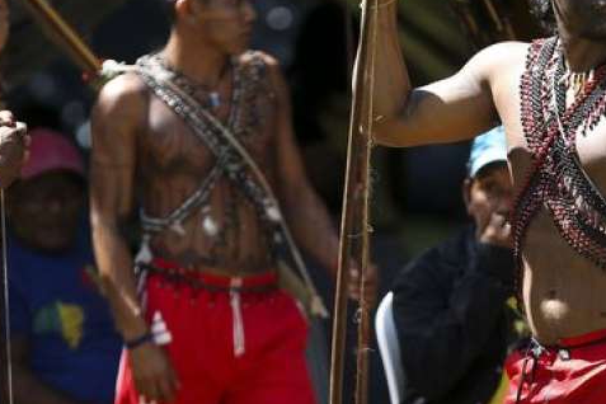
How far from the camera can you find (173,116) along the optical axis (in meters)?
11.7

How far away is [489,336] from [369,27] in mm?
2432

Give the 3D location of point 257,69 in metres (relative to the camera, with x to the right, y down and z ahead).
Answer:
(-0.13, -0.37, 12.02)

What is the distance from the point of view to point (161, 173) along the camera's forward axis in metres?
11.8

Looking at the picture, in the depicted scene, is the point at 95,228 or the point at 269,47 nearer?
the point at 95,228

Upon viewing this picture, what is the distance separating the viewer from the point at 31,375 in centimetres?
1279

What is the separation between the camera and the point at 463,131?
916 cm

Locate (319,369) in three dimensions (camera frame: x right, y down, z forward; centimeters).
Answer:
(5, 49, 1267)

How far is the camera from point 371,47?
28.0 ft

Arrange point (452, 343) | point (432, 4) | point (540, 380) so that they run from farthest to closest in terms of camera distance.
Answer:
point (432, 4)
point (452, 343)
point (540, 380)

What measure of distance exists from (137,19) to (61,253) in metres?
3.47

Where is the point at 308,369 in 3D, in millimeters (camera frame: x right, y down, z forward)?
(14, 470, 12214)

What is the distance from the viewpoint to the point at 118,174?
462 inches

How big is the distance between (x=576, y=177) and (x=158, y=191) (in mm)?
3324

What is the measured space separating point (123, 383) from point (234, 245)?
1.57 ft

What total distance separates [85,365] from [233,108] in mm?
1450

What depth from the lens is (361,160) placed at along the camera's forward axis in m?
8.60

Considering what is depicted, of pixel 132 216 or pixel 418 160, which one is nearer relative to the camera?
pixel 132 216

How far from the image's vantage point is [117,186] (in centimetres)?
1173

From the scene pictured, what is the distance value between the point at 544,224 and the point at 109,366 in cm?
452

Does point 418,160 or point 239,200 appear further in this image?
point 418,160

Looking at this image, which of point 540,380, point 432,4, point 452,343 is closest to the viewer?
point 540,380

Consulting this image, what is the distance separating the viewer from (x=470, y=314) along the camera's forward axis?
10.6 m
